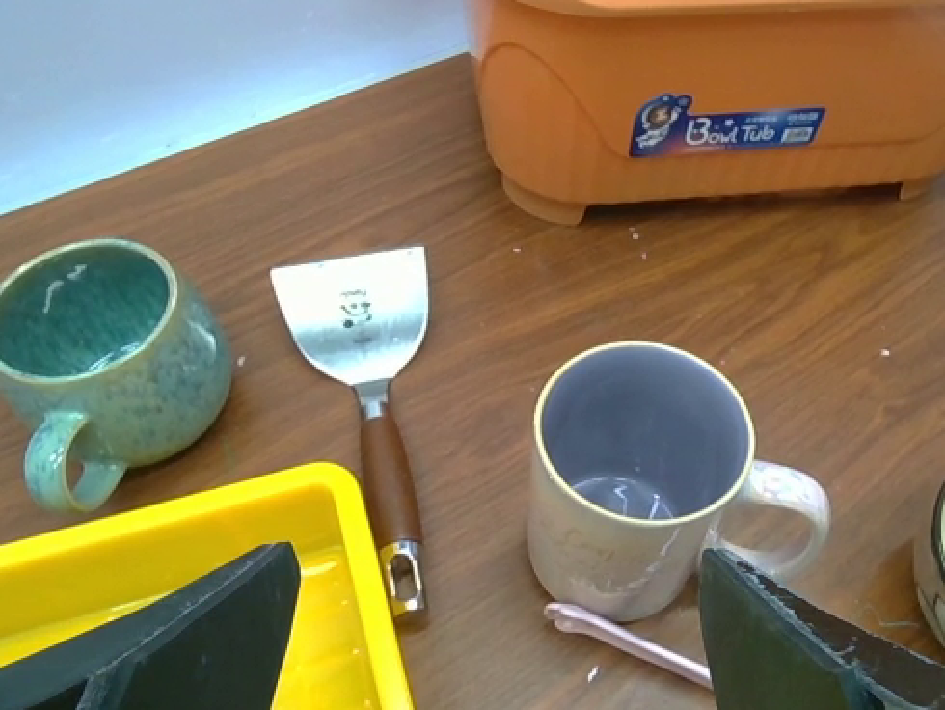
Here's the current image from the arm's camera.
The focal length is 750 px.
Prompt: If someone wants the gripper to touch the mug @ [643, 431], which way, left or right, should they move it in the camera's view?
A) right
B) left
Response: A

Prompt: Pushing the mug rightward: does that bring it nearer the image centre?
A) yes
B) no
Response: B

